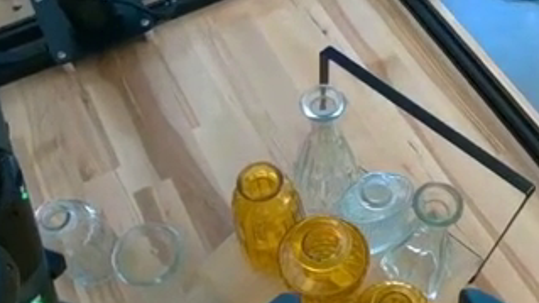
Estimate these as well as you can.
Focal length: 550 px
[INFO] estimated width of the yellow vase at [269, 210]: 50 mm
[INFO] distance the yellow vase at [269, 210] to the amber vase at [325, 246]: 53 mm
